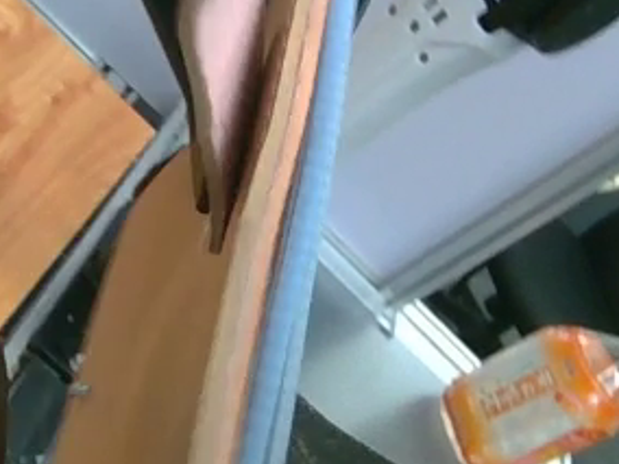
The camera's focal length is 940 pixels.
Depth of the surface at <511, 462> from the viewer (cm)? Reply in plain English.
The z-distance from the camera to the surface at <511, 462> is 91.7 cm.

Between the surface at <29, 88> and the surface at <471, 247>, what's the distance (cm)? Reply in plain English.
From the surface at <29, 88> to the surface at <471, 247> it is 45.3 cm.

The surface at <554, 321> or the surface at <454, 441>: which one is farther away from the camera? Reply in plain English.
Of the surface at <554, 321> and the surface at <454, 441>, the more remote from the camera is the surface at <554, 321>.

Give me the depth of the surface at <369, 208>. (Unit: cm) Reply in plain English.
From the viewpoint of this photo, the surface at <369, 208> is 97.0 cm away.

camera to the surface at <471, 247> distance pls
(Unit: cm) Reply in plain English.
The camera sees the surface at <471, 247> at a depth of 96.1 cm.

